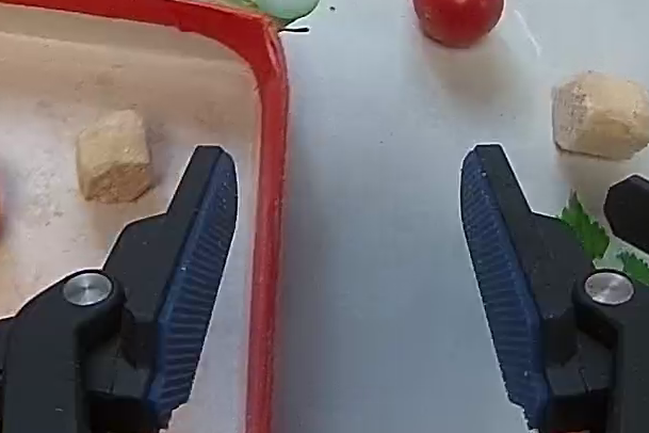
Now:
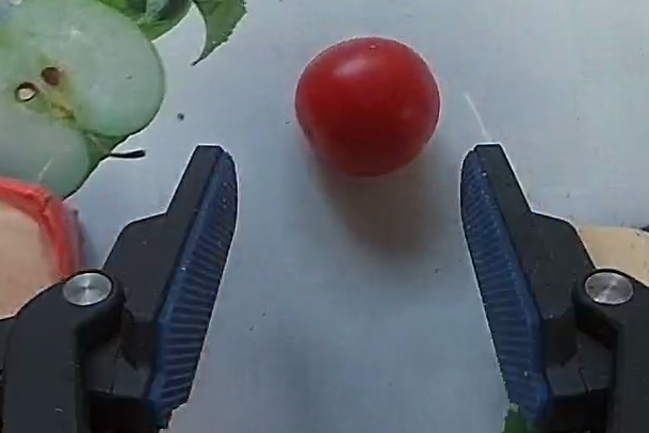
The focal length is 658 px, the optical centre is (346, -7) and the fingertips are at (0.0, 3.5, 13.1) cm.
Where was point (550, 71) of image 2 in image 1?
[573, 3]
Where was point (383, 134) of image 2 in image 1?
[468, 17]
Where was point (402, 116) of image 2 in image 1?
[481, 5]
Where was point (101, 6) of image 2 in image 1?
out of view
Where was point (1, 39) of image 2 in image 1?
out of view
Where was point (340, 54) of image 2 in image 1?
out of view
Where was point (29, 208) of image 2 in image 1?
[247, 44]
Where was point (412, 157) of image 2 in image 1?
[485, 37]
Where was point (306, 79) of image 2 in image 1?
out of view
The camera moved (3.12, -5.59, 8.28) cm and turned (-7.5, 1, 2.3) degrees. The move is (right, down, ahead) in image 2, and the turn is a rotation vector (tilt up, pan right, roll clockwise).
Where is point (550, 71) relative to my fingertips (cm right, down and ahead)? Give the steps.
In image 1: (573, 3)
Lens distortion: small
Corrected for the turn = (573, 3) rotated by (7.5, -1, -2.3) degrees = (560, -92)
Shift in y = -92 - 71 = -163 px
Pixels from centre = -92 - (-7) = -85 px
Depth = (focal length · move down - pixels from centre · move ahead) / shift = (658 · (-5.59) - (-85) · 8.28) / (-163) = (-3678.22 - (-703.8)) / (-163) = -2974.42 / (-163) = 18.2 cm
Right of the camera ≈ 5.9 cm
Down from the camera ≈ 2.3 cm
Offset = (right, down, depth) - fingertips = (5.9, 2.3, 18.2) - (0.0, 3.5, 13.1) = (5.9, -1.2, 5.1) cm
Between the fingers? no
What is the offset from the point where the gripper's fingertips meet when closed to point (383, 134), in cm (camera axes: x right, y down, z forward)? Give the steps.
In image 1: (468, 17)
Lens distortion: small
Corrected for the turn = (468, 17) rotated by (7.5, -1, -2.3) degrees = (456, -74)
Shift in y = -74 - 134 = -208 px
Pixels from centre = -74 - (-7) = -67 px
Depth = (focal length · move down - pixels from centre · move ahead) / shift = (658 · (-5.59) - (-67) · 8.28) / (-208) = (-3678.22 - (-554.76)) / (-208) = -3123.46 / (-208) = 15.0 cm
Right of the camera = (x - centre x) · depth / focal length = (383 - 346) · 15.0 / 658 = 0.8 cm
Down from the camera = (y - centre y) · depth / focal length = (134 - (-7)) · 15.0 / 658 = 3.2 cm
Offset = (right, down, depth) - fingertips = (0.8, 3.2, 15.0) - (0.0, 3.5, 13.1) = (0.8, -0.3, 1.9) cm
Between the fingers? no
